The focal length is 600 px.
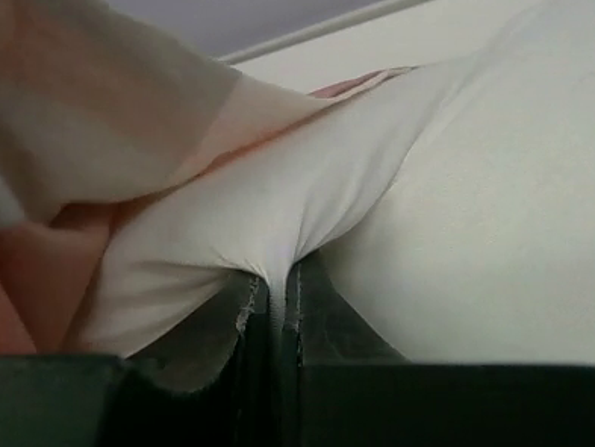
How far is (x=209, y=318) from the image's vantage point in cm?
9.5

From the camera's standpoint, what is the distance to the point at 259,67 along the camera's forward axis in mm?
738

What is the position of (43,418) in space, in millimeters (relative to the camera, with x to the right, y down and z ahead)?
(-13, 10, 32)

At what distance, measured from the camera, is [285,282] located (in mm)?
114

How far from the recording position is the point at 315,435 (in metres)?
0.031

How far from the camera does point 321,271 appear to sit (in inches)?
4.73

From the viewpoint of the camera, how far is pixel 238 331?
90 millimetres

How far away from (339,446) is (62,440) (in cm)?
1.4

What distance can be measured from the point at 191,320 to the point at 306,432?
6.6 cm

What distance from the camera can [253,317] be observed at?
96 millimetres

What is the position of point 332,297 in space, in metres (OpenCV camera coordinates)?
(0.006, 0.012, 0.104)

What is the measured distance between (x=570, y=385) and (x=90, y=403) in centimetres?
2.6

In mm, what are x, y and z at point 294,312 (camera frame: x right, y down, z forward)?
(0, 14, 98)

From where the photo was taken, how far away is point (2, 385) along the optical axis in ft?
0.108

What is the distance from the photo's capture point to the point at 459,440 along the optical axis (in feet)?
0.101

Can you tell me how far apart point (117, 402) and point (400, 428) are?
16 mm

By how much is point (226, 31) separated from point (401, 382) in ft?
2.610
